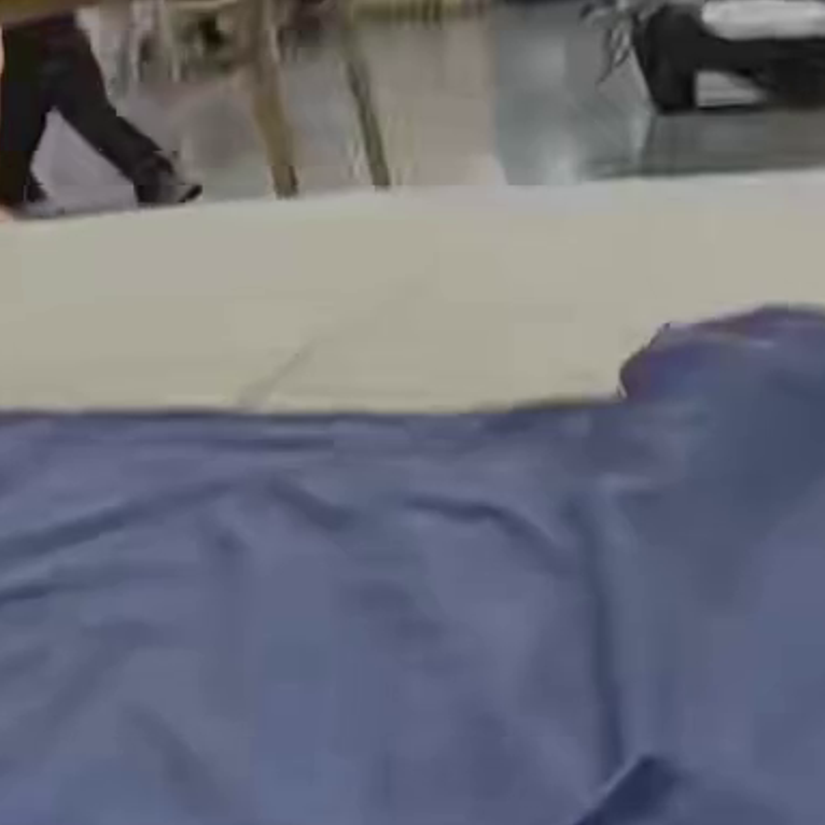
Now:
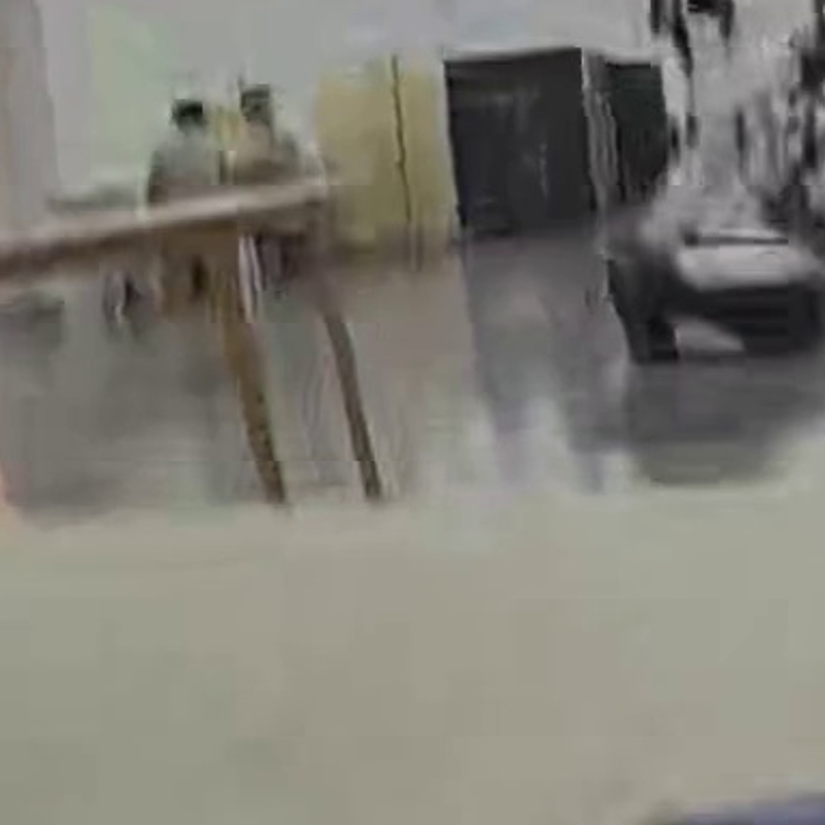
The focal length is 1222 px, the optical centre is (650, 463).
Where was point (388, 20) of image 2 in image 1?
out of view
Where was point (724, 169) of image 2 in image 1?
out of view
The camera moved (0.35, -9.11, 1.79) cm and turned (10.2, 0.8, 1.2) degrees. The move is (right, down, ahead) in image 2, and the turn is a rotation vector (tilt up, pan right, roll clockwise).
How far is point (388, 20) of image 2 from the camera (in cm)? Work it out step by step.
Same point in image 1: out of view, so can't triangulate
Depth by eye: about 807.9 cm
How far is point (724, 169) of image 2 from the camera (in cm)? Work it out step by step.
Same point in image 1: out of view, so can't triangulate
Depth by eye: about 389.1 cm
